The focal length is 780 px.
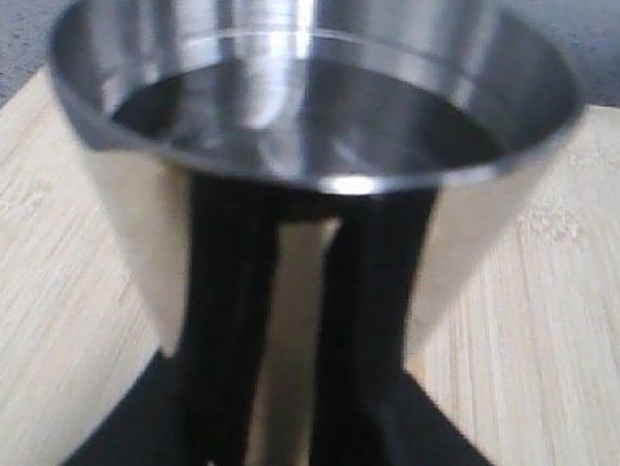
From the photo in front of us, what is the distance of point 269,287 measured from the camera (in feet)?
0.208

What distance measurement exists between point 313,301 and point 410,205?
13 mm

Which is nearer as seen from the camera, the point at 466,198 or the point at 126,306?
the point at 466,198

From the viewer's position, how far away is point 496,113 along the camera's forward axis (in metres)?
0.095

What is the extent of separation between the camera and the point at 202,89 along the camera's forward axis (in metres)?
0.102

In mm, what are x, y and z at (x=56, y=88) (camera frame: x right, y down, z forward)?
(-22, -13, 67)

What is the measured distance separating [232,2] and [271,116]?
0.053 feet

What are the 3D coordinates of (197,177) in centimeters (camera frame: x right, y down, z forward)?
(-0.8, -0.4, 5.6)

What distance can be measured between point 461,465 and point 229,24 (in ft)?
0.197

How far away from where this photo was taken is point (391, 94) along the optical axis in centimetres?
10.5

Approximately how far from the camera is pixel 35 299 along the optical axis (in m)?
0.199

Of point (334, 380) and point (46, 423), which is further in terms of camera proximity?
point (46, 423)

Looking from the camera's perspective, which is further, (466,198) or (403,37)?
(403,37)

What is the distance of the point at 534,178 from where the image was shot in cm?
6.7

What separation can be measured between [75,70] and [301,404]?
0.041 metres

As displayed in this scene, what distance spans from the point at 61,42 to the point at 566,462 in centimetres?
14.6

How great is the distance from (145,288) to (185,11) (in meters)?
0.039

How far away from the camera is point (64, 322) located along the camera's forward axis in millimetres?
195

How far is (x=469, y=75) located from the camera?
0.322 feet

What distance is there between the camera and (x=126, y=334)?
0.637ft

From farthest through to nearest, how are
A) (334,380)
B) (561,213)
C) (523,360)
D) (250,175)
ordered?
(561,213), (523,360), (334,380), (250,175)

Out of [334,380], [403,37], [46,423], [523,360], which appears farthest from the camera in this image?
[523,360]

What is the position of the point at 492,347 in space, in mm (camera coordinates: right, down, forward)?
(45, 28, 203)
